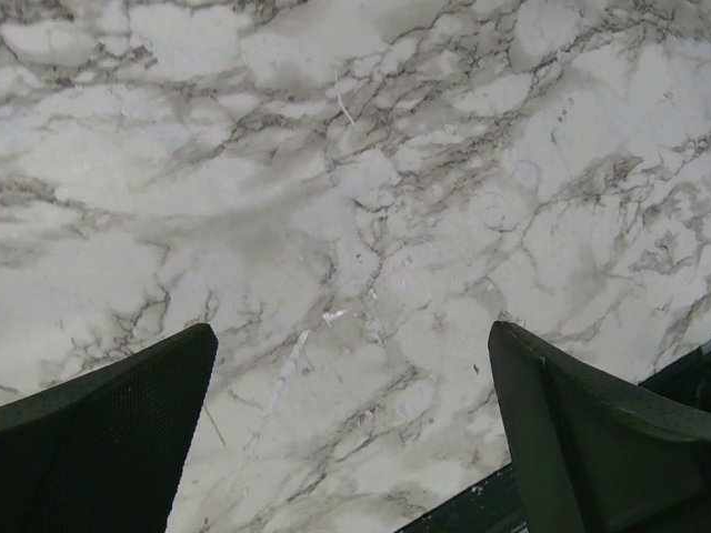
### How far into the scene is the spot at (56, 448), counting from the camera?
From the viewpoint of this photo, the spot at (56, 448) is 7.6 cm away.

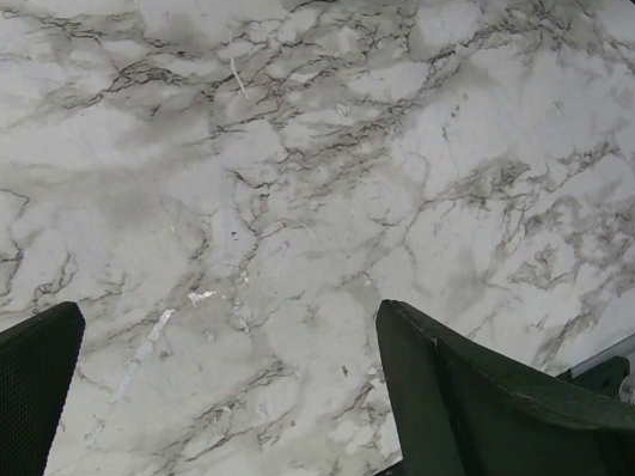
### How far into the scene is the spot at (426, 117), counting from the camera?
From the viewpoint of this photo, the spot at (426, 117) is 40.3 cm away.

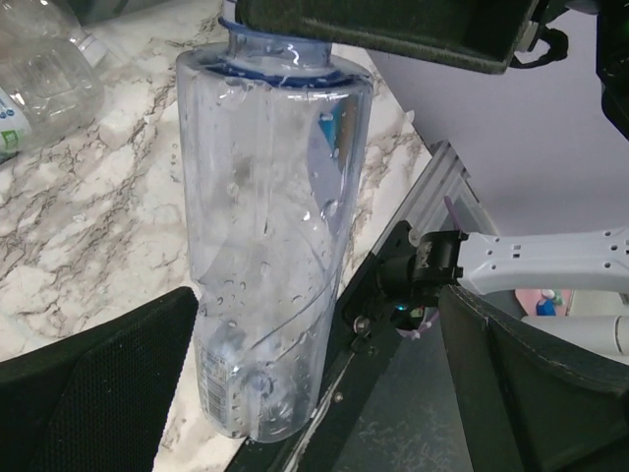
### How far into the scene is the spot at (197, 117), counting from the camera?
From the viewpoint of this photo, the spot at (197, 117) is 11.0 cm away.

